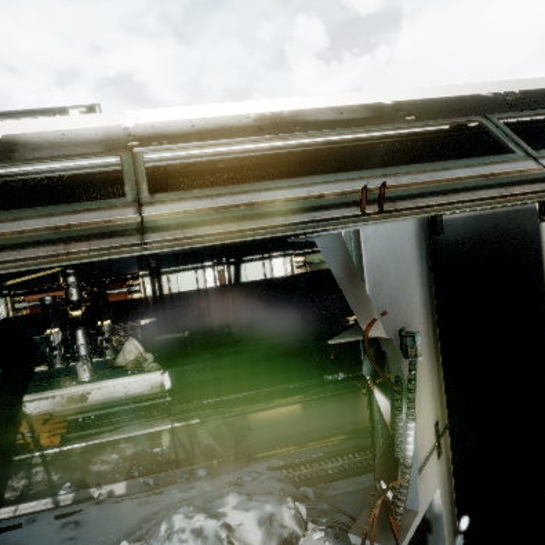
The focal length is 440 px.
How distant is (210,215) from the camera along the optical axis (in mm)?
3361

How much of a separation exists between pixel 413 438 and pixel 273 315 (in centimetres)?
924

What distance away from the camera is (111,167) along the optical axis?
4460mm

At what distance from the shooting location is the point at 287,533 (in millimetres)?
3959

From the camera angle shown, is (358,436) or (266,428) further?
(266,428)

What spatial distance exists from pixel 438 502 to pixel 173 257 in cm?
881

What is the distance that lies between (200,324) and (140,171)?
319 inches

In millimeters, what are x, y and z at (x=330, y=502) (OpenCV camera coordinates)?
(545, 2269, 4508)

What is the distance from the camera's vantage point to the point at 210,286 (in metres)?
11.4

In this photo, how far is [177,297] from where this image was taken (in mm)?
11159

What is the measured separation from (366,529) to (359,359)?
25.0 ft

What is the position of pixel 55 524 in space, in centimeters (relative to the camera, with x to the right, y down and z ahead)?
(-259, 300, 506)

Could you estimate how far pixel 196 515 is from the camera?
4016 mm

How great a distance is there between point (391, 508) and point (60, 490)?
496 cm

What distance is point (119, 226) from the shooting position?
3171mm

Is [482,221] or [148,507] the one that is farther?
[148,507]

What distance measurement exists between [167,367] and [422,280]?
741cm

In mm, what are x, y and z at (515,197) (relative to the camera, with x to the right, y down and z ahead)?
(1990, -626, 3912)

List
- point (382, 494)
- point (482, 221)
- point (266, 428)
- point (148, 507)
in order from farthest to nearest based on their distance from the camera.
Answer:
point (266, 428)
point (148, 507)
point (482, 221)
point (382, 494)

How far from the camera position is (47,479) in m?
6.16

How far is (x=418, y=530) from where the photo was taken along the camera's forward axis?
3.48m

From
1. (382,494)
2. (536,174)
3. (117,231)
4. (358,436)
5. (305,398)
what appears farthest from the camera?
(305,398)

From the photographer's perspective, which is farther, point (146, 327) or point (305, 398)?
point (146, 327)
